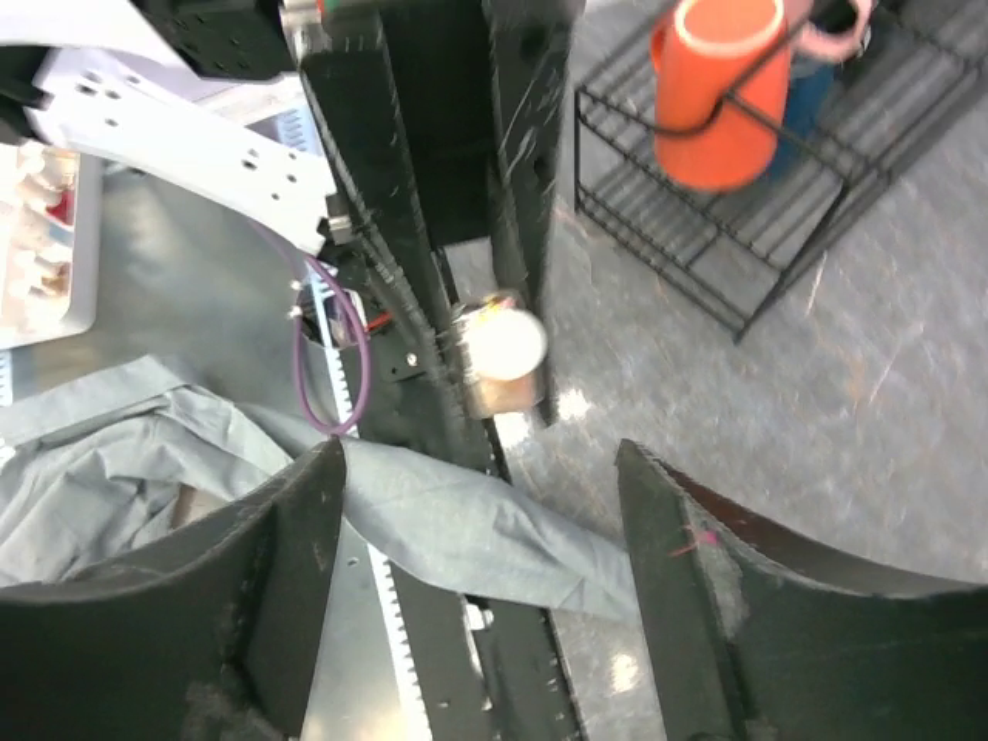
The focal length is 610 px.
If a zoomed-in crop is centered on the white cap at [505, 340] and I want it on the orange cup at [712, 39] instead, which way do I slide the crop, left or right? -> right
If you had to nudge the orange cup at [712, 39] into the gripper's reach, which direction, right or left, in the camera frame would you nudge it? -> left
Would the white cap at [505, 340] need a longer hook than the orange cup at [712, 39] to pull it in to the camera? -> no
